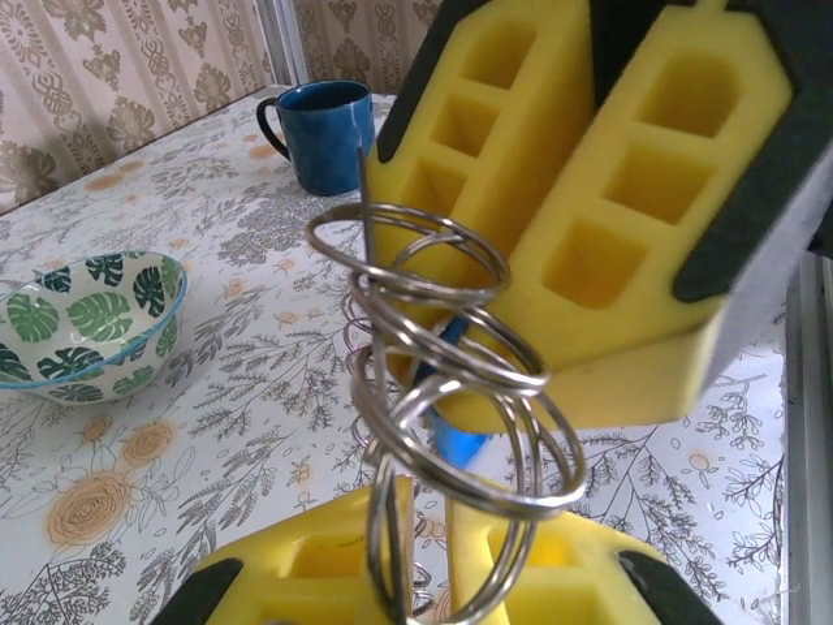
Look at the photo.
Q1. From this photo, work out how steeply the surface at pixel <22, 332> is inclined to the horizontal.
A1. 69 degrees

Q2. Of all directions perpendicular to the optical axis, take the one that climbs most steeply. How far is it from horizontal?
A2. 49 degrees

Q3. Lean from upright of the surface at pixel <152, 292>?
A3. 24 degrees

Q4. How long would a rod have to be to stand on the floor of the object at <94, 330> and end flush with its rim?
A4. 0.046m

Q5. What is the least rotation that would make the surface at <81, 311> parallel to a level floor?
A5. 65 degrees

